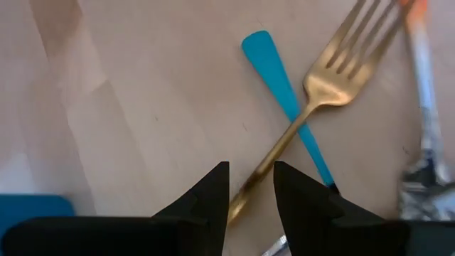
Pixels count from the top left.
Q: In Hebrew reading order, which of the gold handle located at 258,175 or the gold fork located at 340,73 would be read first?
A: the gold fork
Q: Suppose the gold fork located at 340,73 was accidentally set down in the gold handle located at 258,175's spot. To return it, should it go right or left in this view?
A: right
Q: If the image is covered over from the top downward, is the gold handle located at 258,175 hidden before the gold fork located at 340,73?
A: no
